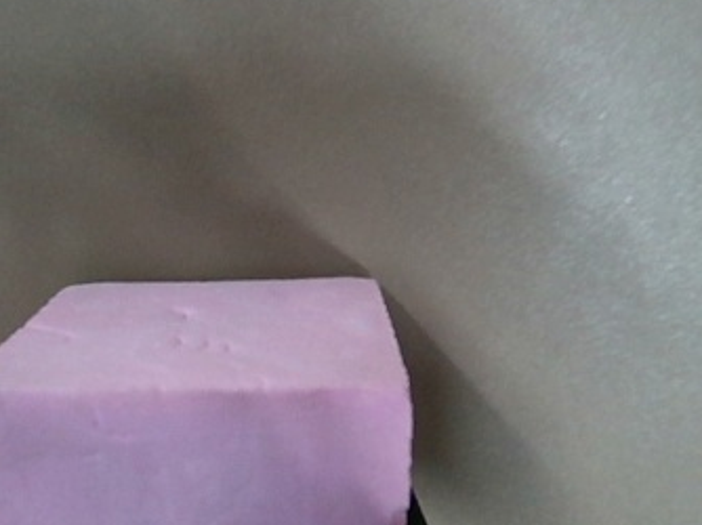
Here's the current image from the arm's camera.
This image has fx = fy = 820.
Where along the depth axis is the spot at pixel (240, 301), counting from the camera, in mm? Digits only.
148
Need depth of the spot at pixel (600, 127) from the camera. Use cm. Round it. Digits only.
16
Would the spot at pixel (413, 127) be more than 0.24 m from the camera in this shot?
nope
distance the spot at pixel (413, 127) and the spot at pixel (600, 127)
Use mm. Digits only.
35
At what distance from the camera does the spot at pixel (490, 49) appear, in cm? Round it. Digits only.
16
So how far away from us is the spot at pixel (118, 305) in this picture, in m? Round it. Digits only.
0.15
